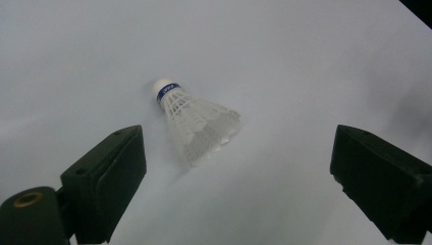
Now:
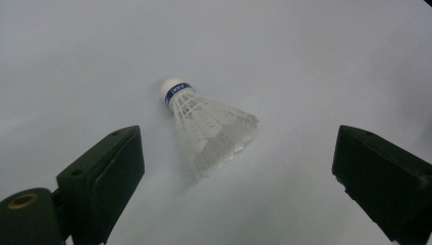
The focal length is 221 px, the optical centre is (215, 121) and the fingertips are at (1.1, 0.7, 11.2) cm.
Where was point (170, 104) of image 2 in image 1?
[162, 103]
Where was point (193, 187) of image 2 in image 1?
[184, 176]
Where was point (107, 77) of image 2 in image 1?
[102, 78]
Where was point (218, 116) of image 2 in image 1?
[204, 113]
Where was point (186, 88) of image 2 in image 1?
[176, 88]
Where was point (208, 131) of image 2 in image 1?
[195, 126]
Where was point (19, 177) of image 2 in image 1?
[24, 173]
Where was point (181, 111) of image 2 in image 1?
[172, 109]
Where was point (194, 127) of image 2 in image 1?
[183, 122]
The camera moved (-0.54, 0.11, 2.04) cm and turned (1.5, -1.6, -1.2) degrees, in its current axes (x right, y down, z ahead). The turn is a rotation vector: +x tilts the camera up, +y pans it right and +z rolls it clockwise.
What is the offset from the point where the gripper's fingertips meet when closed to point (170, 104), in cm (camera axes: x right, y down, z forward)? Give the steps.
In image 1: (162, 103)
Lens distortion: small
Without the rotation = (162, 103) rotated by (-1.5, 1.6, 1.2) degrees = (169, 108)
Shift in y = 108 − 104 = 4 px, too small to triangulate
Depth by eye ≈ 17.2 cm
Right of the camera = (x − centre x) × depth ÷ focal length = (170 − 215) × 17.2 ÷ 221 = -3.5 cm
Down from the camera = (y − centre y) × depth ÷ focal length = (104 − 121) × 17.2 ÷ 221 = -1.3 cm
Offset = (right, down, depth) − fingertips = (-3.5, -1.3, 17.2) − (1.1, 0.7, 11.2) = (-4.6, -2.0, 6.0) cm
Between the fingers? no
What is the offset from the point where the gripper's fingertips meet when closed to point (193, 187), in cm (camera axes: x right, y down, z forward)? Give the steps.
In image 1: (184, 176)
Lens distortion: small
Without the rotation = (184, 176) rotated by (-1.5, 1.6, 1.2) degrees = (189, 181)
Shift in y = 181 − 187 = -6 px, too small to triangulate
Depth by eye ≈ 17.2 cm
Right of the camera = (x − centre x) × depth ÷ focal length = (193 − 215) × 17.2 ÷ 221 = -1.7 cm
Down from the camera = (y − centre y) × depth ÷ focal length = (187 − 121) × 17.2 ÷ 221 = 5.1 cm
Offset = (right, down, depth) − fingertips = (-1.7, 5.1, 17.2) − (1.1, 0.7, 11.2) = (-2.8, 4.4, 6.0) cm
Between the fingers? no
